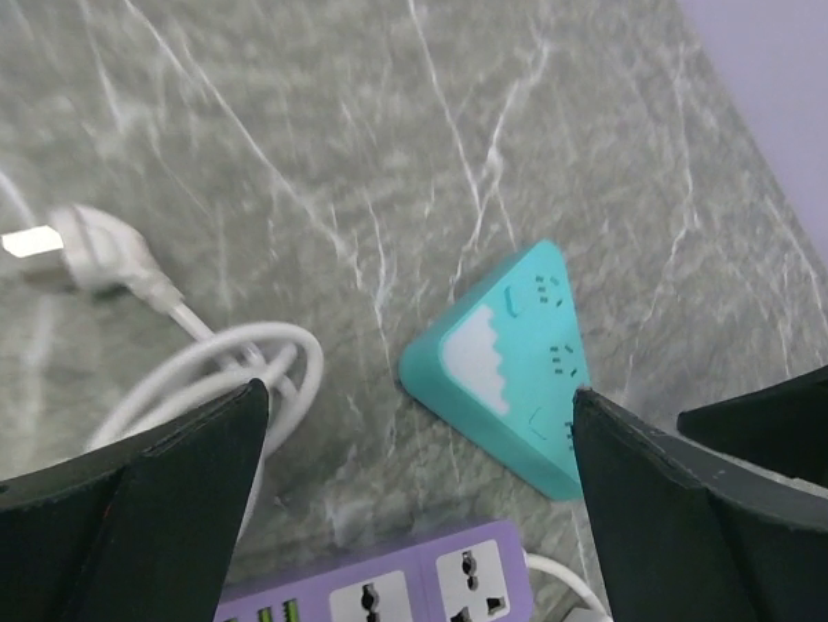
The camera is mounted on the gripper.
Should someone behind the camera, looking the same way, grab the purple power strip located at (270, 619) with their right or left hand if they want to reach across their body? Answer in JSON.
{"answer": "right"}

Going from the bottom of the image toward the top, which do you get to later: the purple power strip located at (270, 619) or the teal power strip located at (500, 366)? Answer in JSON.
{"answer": "the teal power strip"}

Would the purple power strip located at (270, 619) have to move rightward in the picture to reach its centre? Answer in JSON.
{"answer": "yes"}

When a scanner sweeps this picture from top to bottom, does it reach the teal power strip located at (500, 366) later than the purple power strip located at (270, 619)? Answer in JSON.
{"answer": "no"}

